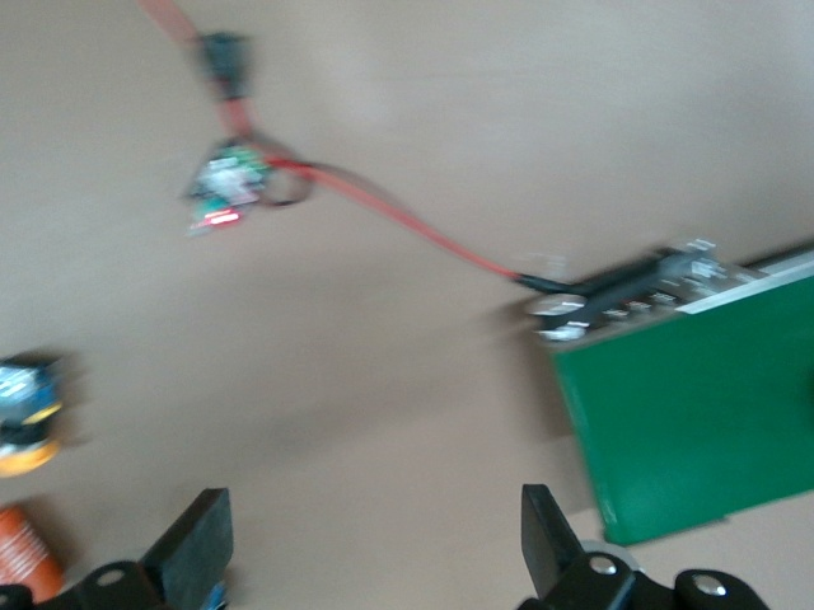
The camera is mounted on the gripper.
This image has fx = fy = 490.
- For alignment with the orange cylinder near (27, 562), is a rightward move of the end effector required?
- No.
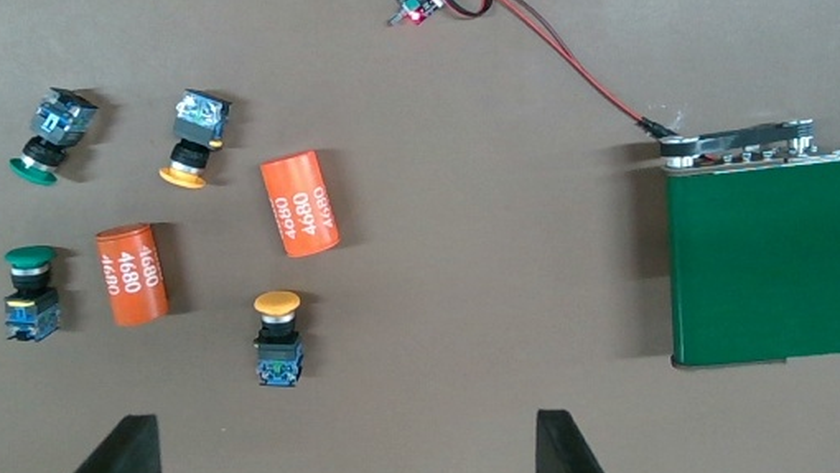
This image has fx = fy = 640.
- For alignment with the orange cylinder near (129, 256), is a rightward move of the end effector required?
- No.
